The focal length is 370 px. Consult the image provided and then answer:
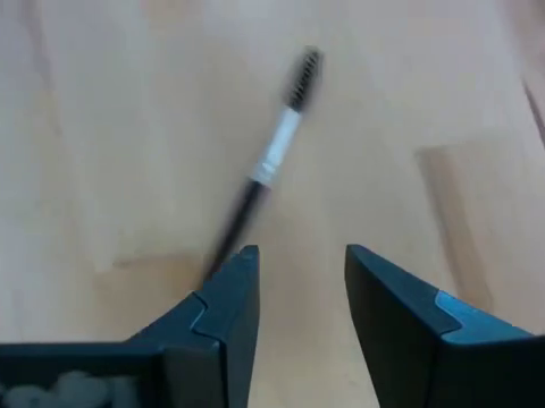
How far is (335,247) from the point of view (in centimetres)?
13.5

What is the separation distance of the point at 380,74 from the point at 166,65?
0.273 feet

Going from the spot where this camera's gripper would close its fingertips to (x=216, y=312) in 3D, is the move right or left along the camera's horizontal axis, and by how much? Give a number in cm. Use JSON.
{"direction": "left", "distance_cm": 2.1}

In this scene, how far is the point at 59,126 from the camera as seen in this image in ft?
0.491

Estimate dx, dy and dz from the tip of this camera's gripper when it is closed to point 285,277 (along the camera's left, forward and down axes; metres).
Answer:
(0.006, 0.028, 0.010)

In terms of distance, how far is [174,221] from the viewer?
0.468 ft

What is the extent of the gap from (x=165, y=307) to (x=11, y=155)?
9.0 cm

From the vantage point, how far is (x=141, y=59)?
147 mm

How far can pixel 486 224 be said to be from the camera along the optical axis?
0.129 m

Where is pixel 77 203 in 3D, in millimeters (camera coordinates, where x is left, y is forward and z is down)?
(78, 148, 0)

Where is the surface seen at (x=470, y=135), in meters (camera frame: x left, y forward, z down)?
(-0.071, 0.131, -0.025)

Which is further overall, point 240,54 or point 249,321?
point 240,54

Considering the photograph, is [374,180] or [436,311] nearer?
[436,311]

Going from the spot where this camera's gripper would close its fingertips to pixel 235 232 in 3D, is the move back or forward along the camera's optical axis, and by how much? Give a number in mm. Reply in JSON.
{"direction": "forward", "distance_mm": 30}

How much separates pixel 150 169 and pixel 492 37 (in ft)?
0.447

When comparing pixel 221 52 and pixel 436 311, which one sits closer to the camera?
pixel 436 311

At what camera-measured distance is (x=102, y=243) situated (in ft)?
0.478

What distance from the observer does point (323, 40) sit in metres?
0.138

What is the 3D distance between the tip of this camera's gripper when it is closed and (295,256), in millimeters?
28

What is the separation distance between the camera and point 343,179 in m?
0.136

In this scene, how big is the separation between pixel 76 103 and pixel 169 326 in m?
0.124

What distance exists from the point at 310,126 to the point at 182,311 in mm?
91

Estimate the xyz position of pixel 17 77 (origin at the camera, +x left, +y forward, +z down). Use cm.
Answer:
(10.7, 15.3, -5.3)

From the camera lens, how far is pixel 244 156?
14.0cm

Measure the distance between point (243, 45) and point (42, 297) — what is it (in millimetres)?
128
